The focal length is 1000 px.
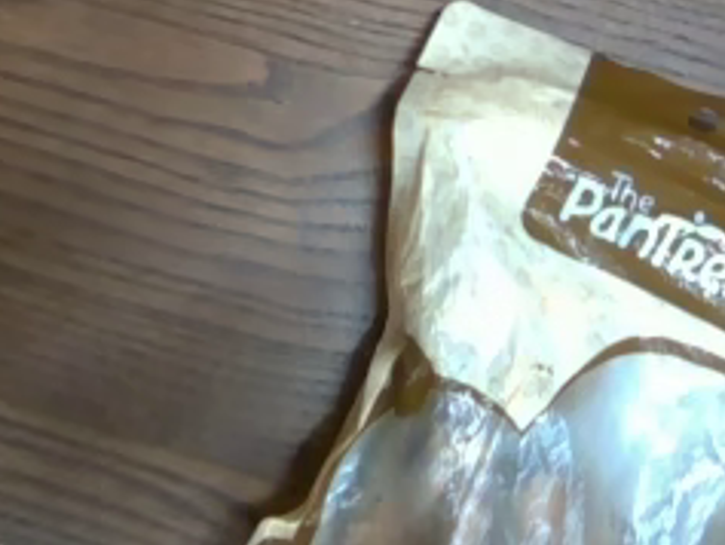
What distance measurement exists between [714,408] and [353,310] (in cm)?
10.1

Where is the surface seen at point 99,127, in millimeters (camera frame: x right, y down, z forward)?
(-81, -44, 293)

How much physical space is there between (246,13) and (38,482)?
156mm

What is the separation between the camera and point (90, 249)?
0.294 metres

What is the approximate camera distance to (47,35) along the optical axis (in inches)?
11.45

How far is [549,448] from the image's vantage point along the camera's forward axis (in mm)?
276

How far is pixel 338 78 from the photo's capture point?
0.302 meters

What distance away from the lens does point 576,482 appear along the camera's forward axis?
0.910ft

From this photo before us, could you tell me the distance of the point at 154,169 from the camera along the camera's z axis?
0.296 metres

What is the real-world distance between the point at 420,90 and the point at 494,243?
0.161ft

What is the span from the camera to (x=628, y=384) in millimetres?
279

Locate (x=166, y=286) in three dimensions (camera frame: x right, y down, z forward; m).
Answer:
(-0.060, 0.004, 0.297)

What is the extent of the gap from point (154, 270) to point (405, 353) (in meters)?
0.079

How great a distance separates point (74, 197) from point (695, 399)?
18.3 centimetres

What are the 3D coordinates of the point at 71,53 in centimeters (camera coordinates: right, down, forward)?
(-8.9, -6.7, 29.2)

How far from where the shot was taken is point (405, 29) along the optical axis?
0.304 meters

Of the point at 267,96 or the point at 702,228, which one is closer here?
the point at 702,228

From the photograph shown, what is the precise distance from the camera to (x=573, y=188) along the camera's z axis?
10.92 inches

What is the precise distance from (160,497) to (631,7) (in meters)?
0.205
